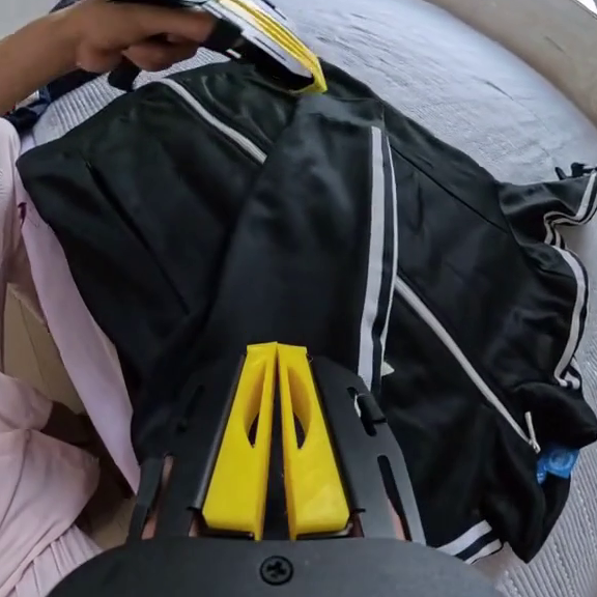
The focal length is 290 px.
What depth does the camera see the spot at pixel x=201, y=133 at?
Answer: Roughly 28.8cm.
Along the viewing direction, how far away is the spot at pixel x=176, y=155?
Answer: Roughly 26.6cm.
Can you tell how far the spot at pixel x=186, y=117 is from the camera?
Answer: Roughly 29.6cm.
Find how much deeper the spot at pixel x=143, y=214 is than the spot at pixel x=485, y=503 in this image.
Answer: Roughly 6.9cm.
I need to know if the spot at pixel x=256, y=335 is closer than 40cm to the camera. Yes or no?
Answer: Yes.
